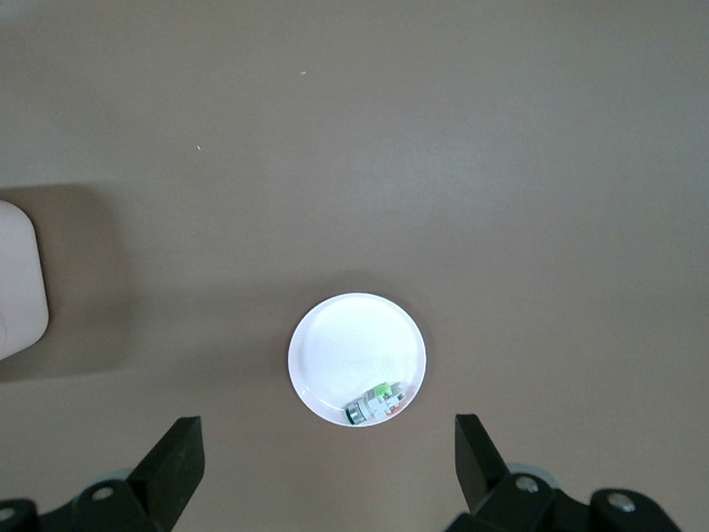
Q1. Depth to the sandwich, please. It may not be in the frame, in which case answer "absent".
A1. absent

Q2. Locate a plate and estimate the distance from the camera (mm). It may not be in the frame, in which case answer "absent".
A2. <355, 349>, 586 mm

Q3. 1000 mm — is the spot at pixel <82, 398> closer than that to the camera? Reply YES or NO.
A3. YES

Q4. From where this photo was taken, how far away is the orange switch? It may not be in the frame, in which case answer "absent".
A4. absent

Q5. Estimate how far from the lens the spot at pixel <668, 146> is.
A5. Measured from the camera, the spot at pixel <668, 146> is 569 mm away.

